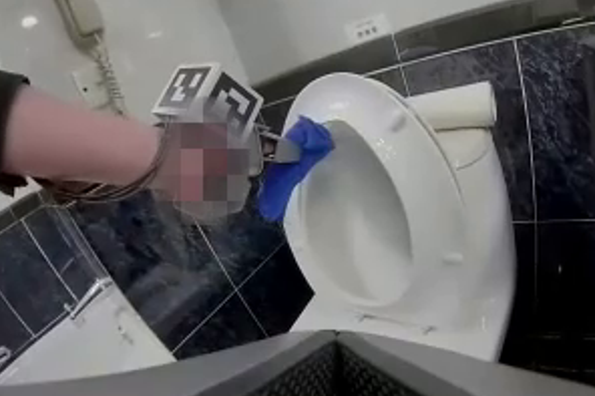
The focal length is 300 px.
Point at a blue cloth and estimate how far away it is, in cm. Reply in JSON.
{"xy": [316, 141], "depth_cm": 42.0}
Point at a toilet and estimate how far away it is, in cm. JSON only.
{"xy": [401, 238], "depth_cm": 50.8}
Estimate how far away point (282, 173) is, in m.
0.41
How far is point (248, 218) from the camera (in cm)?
83.2
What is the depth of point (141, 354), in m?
0.66
